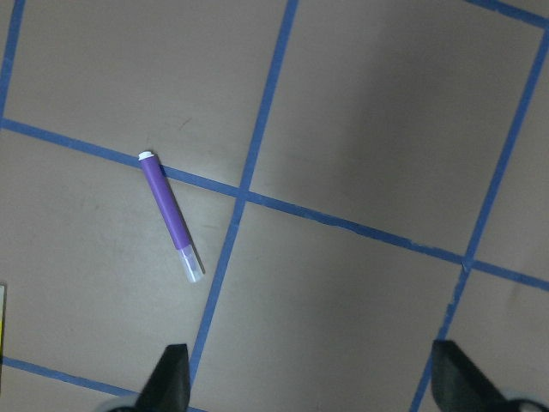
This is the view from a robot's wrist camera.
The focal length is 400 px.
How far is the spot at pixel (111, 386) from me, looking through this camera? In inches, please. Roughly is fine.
17

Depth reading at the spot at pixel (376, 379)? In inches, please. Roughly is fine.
17

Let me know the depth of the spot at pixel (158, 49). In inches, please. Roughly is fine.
15

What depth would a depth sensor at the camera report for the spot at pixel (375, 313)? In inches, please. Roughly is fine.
16

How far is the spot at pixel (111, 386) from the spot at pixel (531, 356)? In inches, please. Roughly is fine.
18

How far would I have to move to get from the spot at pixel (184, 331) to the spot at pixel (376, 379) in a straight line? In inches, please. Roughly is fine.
8

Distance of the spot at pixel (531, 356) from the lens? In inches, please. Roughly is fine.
17

